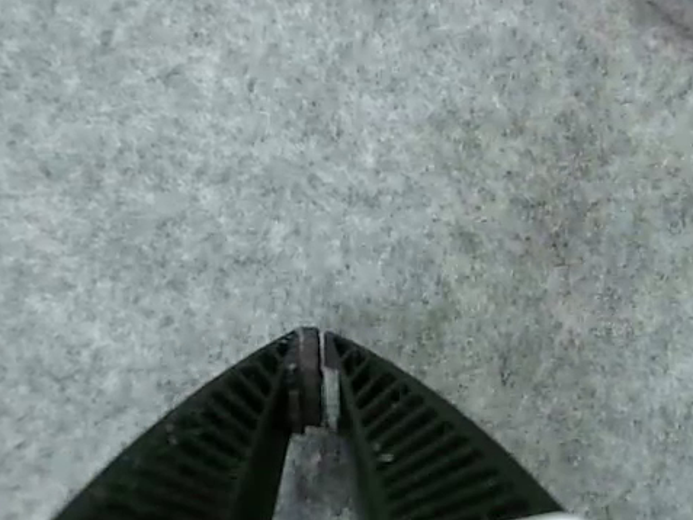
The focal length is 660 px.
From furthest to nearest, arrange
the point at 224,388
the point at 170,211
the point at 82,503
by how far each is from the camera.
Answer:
the point at 170,211 > the point at 224,388 > the point at 82,503

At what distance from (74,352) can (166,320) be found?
1.8cm

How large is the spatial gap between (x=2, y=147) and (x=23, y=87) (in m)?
0.013

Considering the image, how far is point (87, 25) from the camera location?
0.137 m

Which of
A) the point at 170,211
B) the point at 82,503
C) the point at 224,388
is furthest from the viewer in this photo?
the point at 170,211

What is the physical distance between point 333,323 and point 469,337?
31 mm

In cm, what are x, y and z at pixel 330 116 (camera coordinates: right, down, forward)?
(-0.4, -3.2, 14.5)

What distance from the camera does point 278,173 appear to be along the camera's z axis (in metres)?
0.141

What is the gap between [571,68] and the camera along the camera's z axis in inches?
6.23

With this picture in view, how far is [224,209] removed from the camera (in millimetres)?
138

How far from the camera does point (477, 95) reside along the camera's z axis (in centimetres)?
15.3

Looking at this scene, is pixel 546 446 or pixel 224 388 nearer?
pixel 224 388

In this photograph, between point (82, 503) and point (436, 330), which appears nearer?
point (82, 503)

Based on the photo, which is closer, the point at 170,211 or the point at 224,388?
the point at 224,388

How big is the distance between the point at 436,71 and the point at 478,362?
0.219 feet

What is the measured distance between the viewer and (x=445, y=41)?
0.153 meters

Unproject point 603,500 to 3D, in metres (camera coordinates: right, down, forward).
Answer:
(0.056, 0.052, 0.146)

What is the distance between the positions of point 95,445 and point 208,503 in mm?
51

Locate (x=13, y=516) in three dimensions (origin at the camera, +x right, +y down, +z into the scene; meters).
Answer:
(-0.061, 0.047, 0.123)

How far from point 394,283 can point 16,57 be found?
0.091m

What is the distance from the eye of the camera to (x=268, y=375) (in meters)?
0.115

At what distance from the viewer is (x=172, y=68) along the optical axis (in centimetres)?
13.9

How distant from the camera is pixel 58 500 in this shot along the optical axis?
125 millimetres
